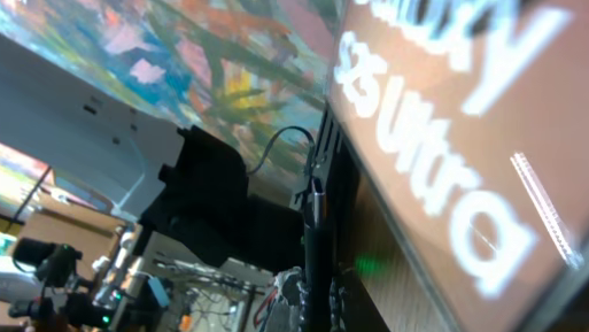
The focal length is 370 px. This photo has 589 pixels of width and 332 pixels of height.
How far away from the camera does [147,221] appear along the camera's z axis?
27.7cm

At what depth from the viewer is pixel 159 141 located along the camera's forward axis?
28.5cm

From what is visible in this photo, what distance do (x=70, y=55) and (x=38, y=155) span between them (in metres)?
1.232

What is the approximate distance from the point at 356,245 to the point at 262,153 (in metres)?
1.225

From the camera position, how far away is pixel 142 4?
96.5cm

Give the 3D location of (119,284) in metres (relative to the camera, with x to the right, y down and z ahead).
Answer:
(-0.614, 0.417, 1.339)

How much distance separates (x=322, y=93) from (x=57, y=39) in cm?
86.1

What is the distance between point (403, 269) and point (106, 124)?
0.767 ft

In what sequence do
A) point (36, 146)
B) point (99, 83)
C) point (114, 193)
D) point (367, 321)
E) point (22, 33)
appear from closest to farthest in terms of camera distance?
1. point (367, 321)
2. point (36, 146)
3. point (114, 193)
4. point (22, 33)
5. point (99, 83)

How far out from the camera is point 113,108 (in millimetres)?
273

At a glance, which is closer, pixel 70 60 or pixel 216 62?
pixel 216 62

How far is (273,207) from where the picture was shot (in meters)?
0.346

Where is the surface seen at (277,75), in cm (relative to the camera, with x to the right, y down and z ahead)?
(-4.8, -26.1, 107.1)

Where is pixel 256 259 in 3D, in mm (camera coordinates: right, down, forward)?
(-32, 80, 325)

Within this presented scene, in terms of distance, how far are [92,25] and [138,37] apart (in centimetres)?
14.0

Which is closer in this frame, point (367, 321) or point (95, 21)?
point (367, 321)

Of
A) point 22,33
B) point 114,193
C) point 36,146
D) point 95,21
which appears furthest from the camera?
point 22,33

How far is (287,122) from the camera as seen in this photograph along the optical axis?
127.5cm

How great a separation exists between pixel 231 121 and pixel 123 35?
0.445 m

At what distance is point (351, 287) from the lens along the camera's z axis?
0.268 feet

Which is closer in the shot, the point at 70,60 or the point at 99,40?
the point at 99,40

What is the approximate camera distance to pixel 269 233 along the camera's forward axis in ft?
1.089

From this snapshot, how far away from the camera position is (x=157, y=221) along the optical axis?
0.280m
